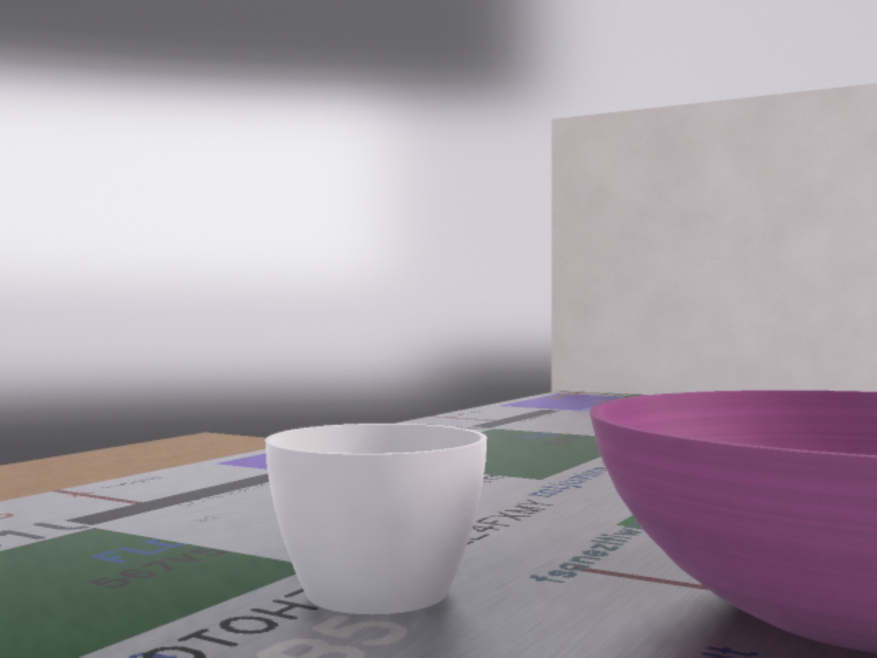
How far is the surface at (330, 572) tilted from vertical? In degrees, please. 20
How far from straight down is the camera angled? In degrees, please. 89
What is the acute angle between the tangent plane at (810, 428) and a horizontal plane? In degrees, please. 67
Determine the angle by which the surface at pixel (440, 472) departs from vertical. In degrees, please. 4
